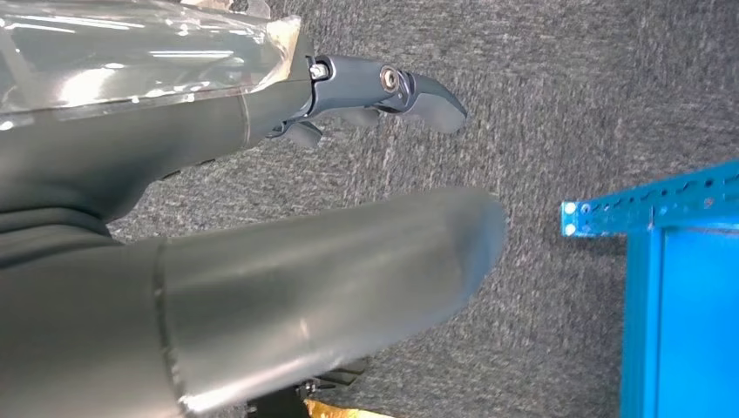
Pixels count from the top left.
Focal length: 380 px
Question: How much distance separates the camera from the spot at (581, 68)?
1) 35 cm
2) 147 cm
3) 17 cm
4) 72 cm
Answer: 1

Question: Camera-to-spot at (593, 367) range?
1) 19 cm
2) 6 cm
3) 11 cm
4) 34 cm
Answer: 4

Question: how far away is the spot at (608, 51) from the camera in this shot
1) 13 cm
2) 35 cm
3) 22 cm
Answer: 2

